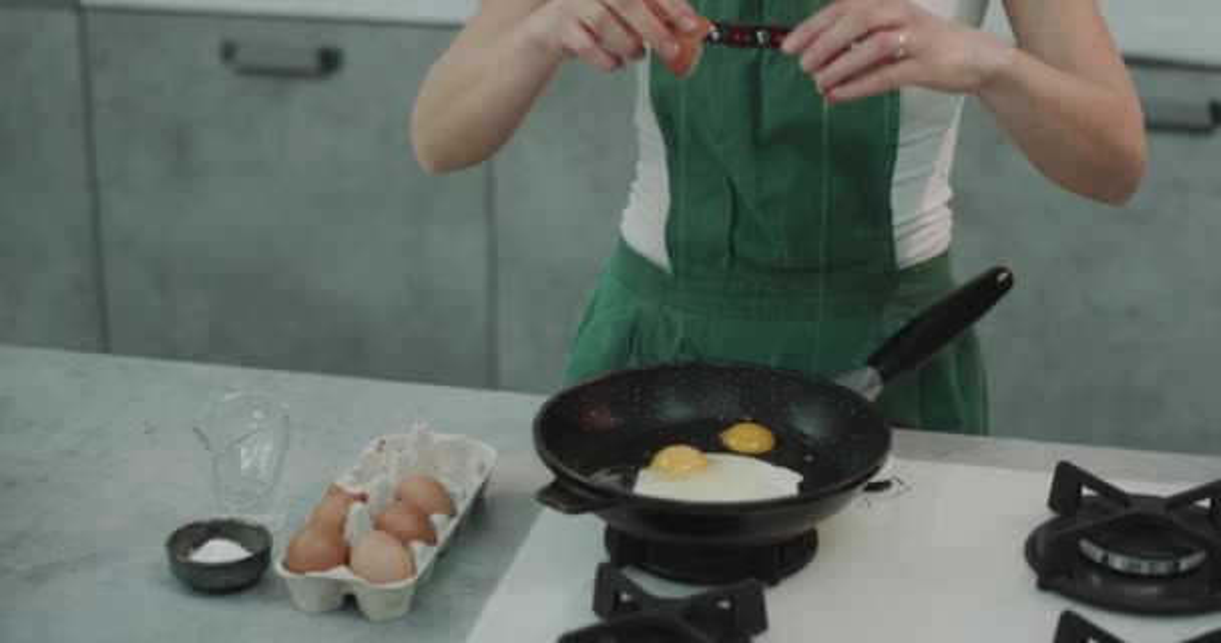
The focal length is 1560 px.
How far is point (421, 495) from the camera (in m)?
1.158
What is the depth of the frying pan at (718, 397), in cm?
126.6
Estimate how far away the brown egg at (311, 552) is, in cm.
107.2
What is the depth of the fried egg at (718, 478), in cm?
115.4
